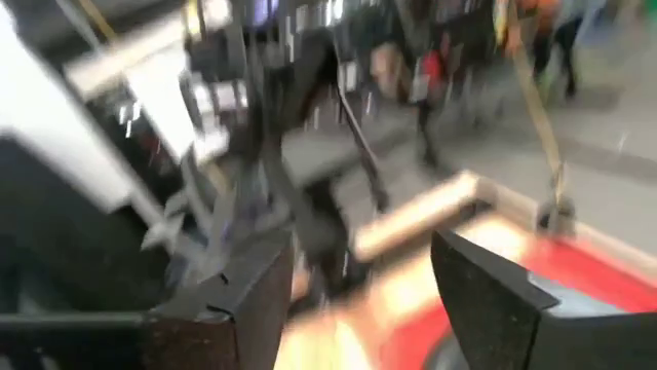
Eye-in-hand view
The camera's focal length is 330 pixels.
1. what is distance of the surface at (184, 219) to the camera
Tell me briefly.
Depth: 1.94 metres.
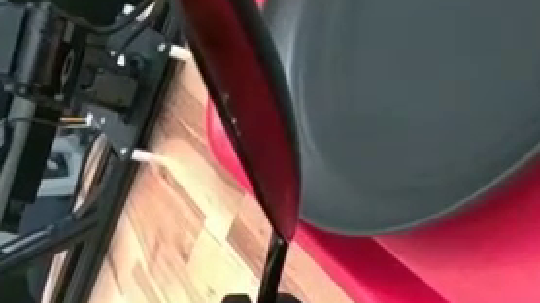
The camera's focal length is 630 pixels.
2. what is distance of the surface at (525, 127) to the camera
Tell me briefly.
Depth: 0.25 metres.
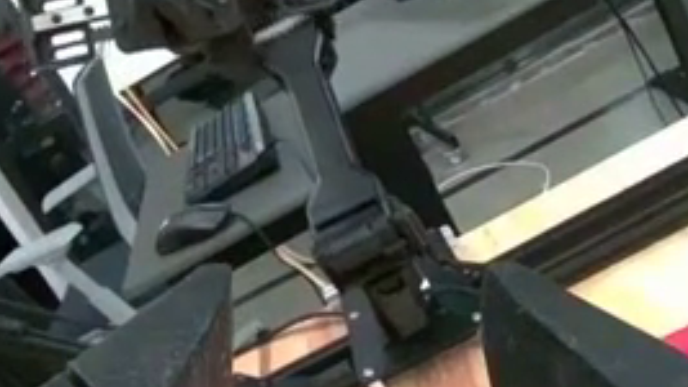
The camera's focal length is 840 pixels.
3. what is distance of the surface at (390, 16) to the camera
Tell me briefly.
Depth: 1.35 metres.
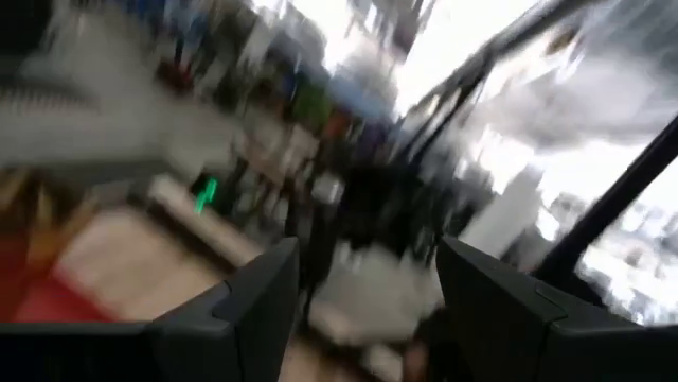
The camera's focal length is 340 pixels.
4. what is distance of the surface at (483, 309) to the camera
Tell me briefly.
Depth: 0.08 metres.
